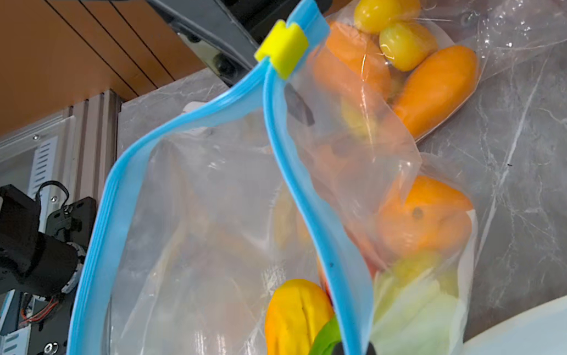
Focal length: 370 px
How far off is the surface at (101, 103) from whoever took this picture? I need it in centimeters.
72.0 cm
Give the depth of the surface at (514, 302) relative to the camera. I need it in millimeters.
344 mm
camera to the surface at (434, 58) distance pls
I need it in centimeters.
42.0 cm
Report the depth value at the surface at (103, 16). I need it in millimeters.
628 mm
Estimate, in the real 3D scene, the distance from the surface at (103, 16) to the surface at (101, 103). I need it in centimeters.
14.9 cm
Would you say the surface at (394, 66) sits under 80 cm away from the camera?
yep
